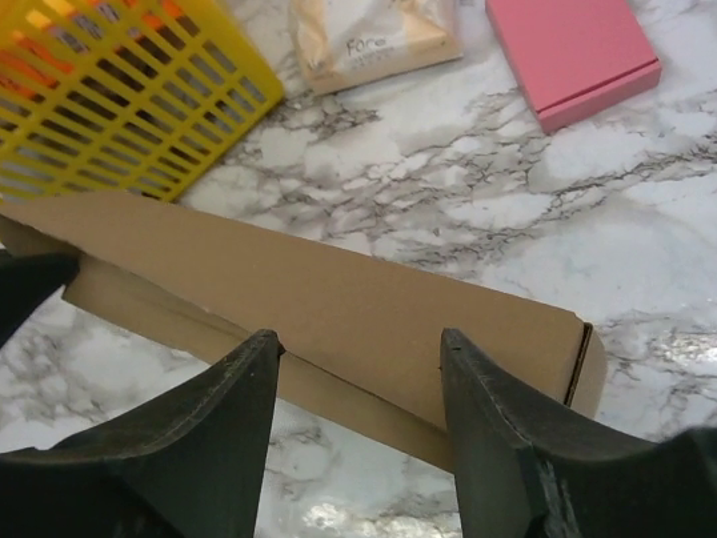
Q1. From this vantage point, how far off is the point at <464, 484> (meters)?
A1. 0.111

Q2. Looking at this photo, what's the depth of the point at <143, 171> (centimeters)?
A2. 46.9

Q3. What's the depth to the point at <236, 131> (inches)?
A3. 19.3

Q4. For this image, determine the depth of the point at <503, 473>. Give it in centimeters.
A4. 7.5

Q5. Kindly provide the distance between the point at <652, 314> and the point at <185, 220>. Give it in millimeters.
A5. 279

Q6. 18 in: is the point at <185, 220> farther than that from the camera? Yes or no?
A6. no

